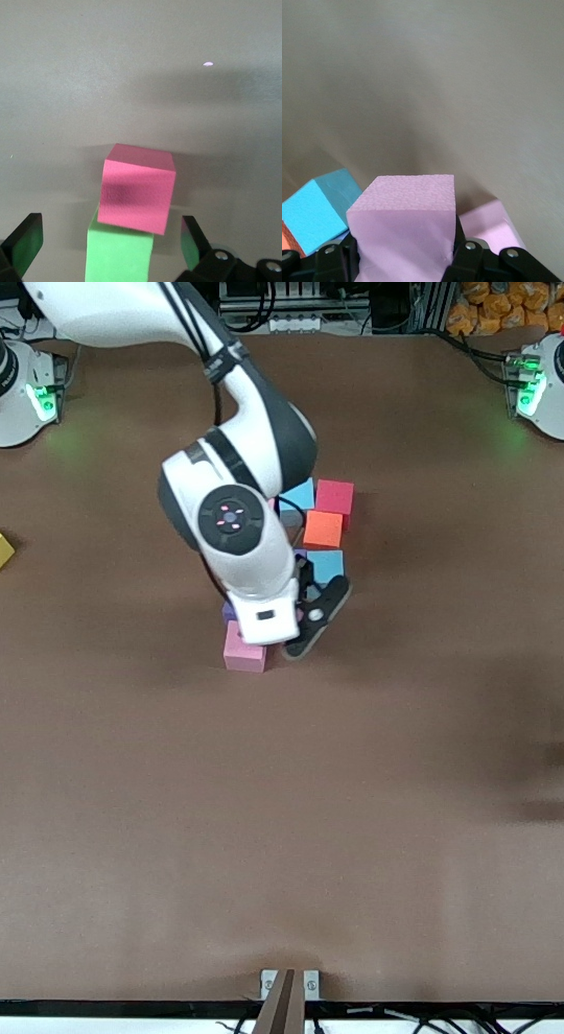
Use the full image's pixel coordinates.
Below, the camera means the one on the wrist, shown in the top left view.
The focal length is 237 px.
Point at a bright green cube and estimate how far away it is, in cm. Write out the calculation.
Position in the image: (118, 254)
Edge pixels: (86, 244), (152, 247)
Size in pixels = √((152 - 86)² + (247 - 244)²) = 66 px
Physical size ≈ 6.0 cm
Distance from the camera = focal length × physical size / size in pixels = 237 × 6.0 / 66 = 21.5 cm
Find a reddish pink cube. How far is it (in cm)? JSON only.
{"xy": [138, 187], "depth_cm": 20.0}
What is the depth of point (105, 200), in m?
0.206
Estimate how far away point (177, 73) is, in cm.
23.0
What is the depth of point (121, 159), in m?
0.204
